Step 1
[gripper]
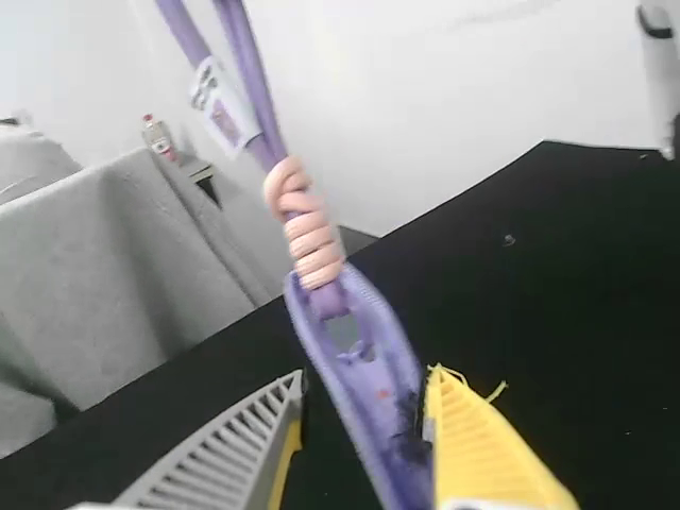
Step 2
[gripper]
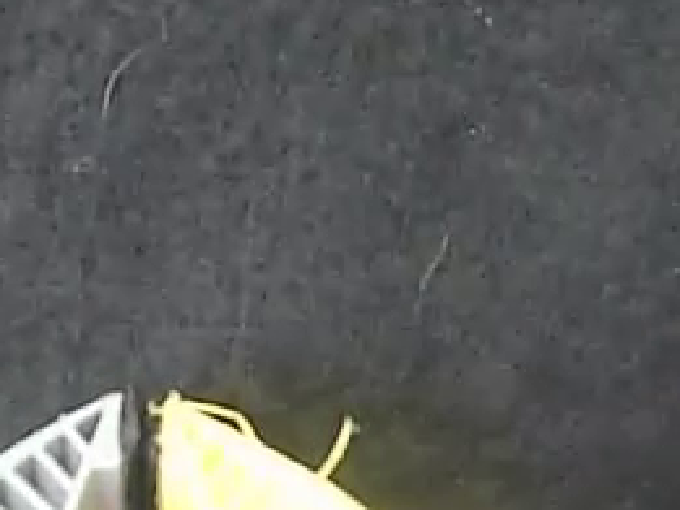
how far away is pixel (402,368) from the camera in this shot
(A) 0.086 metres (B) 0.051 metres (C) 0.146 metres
(C)
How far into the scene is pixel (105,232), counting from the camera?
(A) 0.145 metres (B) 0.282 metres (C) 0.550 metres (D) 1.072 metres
(A)
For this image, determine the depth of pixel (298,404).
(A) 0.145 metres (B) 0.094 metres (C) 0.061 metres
(A)
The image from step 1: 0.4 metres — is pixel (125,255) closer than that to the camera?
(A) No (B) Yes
(A)
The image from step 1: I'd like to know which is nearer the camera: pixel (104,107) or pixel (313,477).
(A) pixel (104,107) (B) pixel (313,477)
(B)
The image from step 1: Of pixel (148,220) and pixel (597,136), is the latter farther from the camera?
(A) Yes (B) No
(A)
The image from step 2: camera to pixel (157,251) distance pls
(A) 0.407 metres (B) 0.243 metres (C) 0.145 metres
(C)
